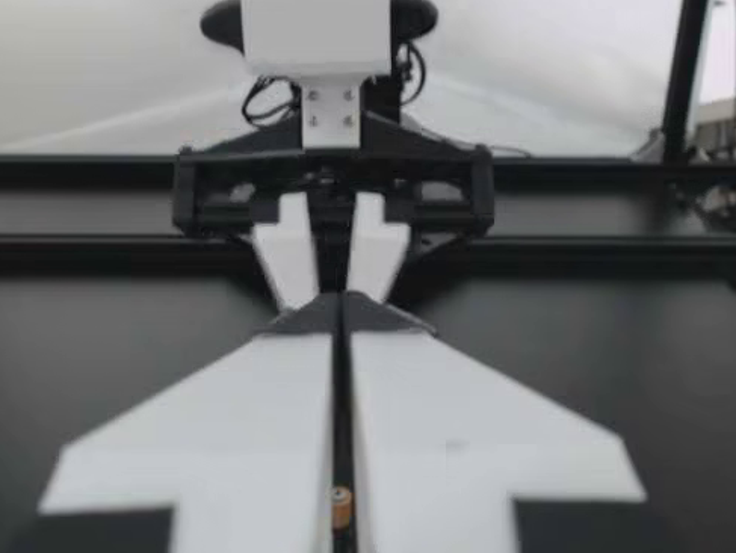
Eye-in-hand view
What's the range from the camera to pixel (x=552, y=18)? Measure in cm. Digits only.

93.8

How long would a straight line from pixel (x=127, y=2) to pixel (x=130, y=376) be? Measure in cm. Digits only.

44.0

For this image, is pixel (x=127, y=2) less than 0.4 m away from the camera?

no

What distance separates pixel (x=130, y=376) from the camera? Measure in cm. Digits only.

64.7

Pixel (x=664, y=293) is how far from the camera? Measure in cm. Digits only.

73.6

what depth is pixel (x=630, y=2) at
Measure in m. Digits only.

0.928

